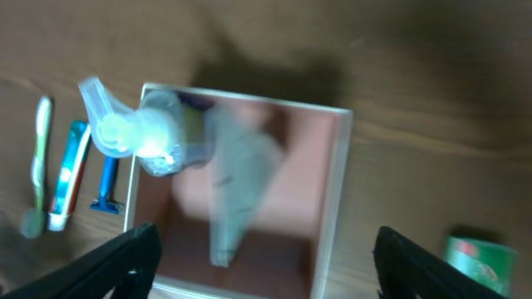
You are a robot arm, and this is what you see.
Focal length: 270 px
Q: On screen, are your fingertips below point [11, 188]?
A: Yep.
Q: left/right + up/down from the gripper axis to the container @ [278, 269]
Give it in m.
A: Shift 0.017m right and 0.204m down.
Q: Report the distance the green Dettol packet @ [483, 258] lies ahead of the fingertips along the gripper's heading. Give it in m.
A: Still 0.139m.
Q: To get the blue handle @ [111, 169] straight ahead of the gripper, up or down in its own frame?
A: It's down.
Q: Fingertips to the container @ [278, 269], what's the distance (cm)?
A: 26.6cm in a straight line.
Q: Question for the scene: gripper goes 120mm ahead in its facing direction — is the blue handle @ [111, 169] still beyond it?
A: Yep.
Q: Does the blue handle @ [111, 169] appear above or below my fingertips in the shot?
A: The blue handle @ [111, 169] appears above the fingertips in the shot.
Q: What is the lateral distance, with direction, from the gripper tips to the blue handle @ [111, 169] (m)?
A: Close to 0.200m left.
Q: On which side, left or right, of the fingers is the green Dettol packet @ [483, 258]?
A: The green Dettol packet @ [483, 258]? right.
